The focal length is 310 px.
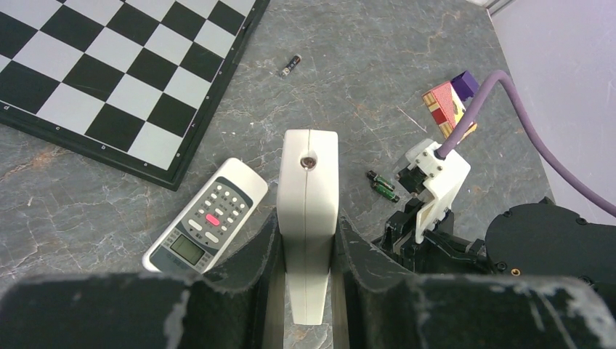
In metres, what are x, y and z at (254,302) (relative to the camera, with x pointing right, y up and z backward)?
(-0.012, -0.027, -0.066)

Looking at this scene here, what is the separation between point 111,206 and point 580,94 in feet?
2.743

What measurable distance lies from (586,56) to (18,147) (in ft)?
2.971

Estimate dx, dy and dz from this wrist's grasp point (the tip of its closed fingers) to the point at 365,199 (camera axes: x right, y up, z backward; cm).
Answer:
(7.0, -1.3, -26.4)

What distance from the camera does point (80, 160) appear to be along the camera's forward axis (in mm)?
274

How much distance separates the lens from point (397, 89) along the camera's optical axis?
1.663 ft

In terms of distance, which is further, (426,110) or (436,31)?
(436,31)

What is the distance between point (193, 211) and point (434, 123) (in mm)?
412

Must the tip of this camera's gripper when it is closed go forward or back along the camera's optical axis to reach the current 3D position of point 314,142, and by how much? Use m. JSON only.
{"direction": "back", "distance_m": 0.039}

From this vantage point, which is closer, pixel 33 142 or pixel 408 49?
pixel 33 142

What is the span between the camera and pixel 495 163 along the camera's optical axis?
1.911 ft

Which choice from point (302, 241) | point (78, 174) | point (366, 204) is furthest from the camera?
point (366, 204)

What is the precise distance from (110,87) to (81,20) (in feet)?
0.227

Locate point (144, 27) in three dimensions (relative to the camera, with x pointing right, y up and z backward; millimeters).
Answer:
(-169, 149, -314)

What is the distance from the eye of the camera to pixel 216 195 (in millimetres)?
306

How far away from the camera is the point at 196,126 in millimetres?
312

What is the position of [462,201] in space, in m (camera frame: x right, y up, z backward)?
(0.242, -0.043, -0.507)

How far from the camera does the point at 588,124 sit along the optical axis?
24.82 inches

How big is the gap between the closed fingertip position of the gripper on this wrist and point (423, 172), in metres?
0.127

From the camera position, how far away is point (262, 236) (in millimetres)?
105

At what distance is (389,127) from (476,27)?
0.426 metres

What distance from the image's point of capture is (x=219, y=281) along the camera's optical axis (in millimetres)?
69

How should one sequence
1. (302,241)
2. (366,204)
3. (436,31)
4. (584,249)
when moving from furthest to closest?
1. (436,31)
2. (366,204)
3. (584,249)
4. (302,241)

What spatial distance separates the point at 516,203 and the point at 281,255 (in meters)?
0.610

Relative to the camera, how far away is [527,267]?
177mm

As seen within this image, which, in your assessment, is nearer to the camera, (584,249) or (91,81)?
(584,249)

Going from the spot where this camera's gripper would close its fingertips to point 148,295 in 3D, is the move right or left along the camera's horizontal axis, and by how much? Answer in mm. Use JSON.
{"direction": "left", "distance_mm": 16}
